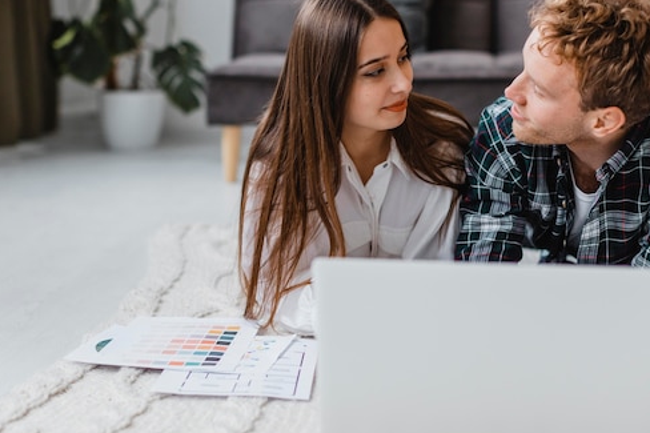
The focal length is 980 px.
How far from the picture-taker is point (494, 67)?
2.88 metres

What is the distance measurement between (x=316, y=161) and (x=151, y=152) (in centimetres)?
216

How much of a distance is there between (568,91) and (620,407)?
565 mm

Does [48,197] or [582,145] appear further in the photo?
[48,197]

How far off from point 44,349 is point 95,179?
1.58 metres

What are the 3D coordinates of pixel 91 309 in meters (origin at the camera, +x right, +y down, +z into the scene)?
(-0.45, 0.18, 1.87)

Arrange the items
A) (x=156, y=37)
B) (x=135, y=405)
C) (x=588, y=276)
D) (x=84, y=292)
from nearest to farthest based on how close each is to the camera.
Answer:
(x=588, y=276), (x=135, y=405), (x=84, y=292), (x=156, y=37)

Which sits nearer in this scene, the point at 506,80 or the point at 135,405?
the point at 135,405

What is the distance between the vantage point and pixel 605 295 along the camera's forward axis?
109 centimetres

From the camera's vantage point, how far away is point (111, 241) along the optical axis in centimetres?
238

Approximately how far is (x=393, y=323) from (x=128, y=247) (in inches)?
51.9

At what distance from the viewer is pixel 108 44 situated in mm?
3566

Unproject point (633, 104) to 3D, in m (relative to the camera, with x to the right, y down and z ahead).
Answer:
(0.48, -0.17, 1.52)

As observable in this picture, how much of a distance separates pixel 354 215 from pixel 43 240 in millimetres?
960

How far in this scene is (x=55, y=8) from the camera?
4.18 m

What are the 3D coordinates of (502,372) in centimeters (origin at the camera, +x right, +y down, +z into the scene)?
(21, 18, 115)

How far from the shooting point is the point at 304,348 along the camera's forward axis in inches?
62.3

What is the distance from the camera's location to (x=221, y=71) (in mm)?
3020

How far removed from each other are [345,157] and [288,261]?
0.21 meters

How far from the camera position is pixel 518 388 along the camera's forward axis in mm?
1155

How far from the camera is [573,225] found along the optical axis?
5.76 ft

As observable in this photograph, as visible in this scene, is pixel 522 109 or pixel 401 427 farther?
pixel 522 109

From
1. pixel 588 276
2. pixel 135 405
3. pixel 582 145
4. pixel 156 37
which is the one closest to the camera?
pixel 588 276
